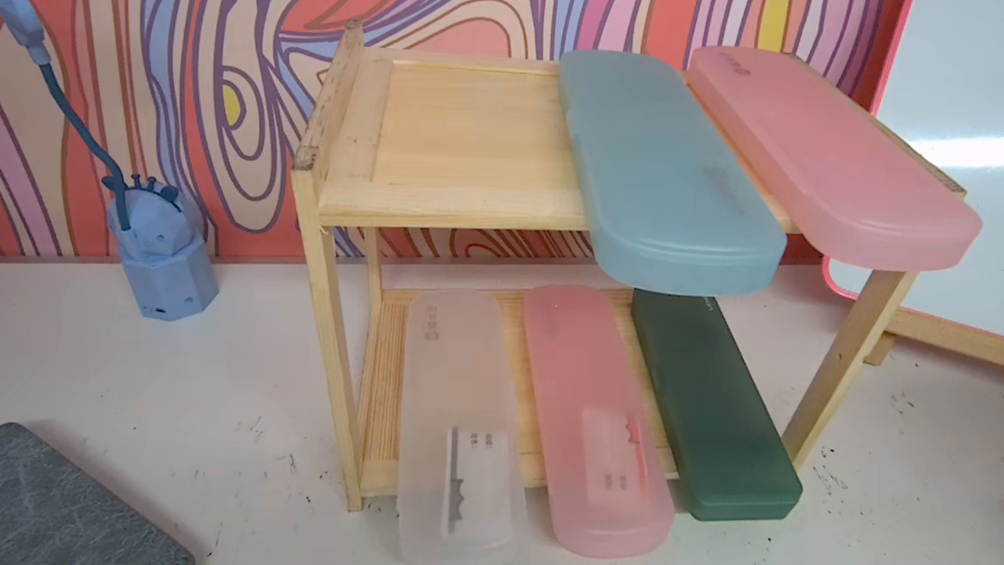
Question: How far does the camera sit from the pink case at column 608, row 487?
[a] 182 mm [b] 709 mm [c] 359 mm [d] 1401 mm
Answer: [c]

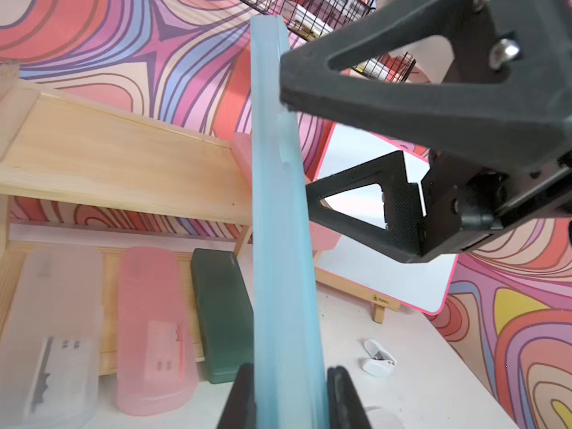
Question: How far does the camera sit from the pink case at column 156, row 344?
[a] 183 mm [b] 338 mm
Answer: [b]

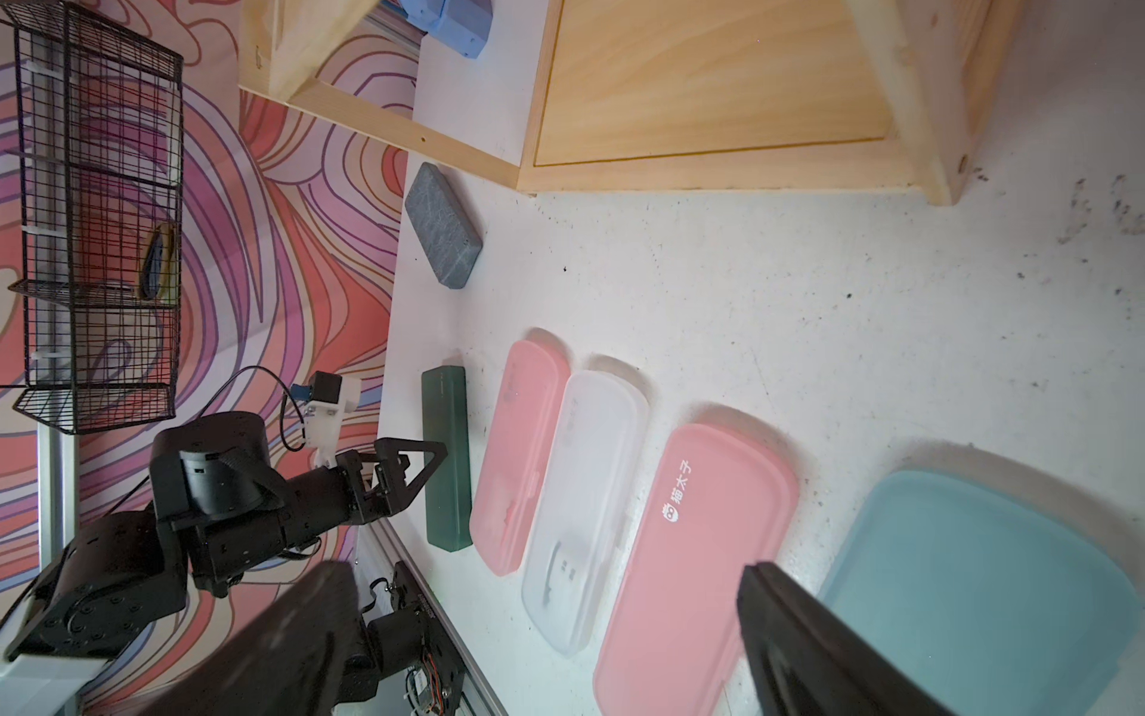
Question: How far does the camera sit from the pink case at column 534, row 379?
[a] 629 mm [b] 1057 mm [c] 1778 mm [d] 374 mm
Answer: [d]

